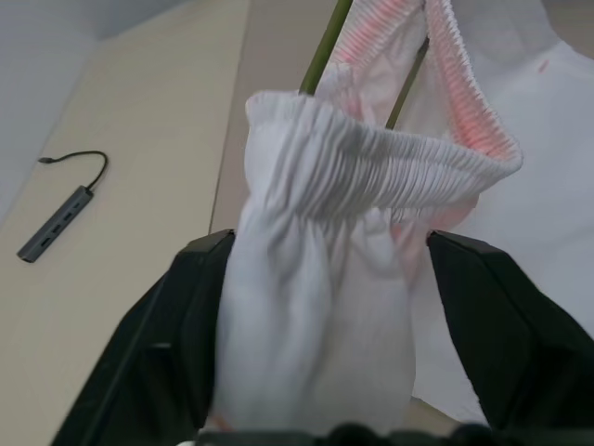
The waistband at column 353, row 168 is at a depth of 8.5cm.
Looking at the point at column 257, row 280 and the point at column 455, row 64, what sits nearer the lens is the point at column 257, row 280.
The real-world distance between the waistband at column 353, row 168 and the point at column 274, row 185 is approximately 2.1cm.
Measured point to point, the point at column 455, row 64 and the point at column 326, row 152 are 7.9cm apart.
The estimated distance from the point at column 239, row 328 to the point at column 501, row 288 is 5.0cm.
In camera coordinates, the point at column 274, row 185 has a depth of 7.4cm.
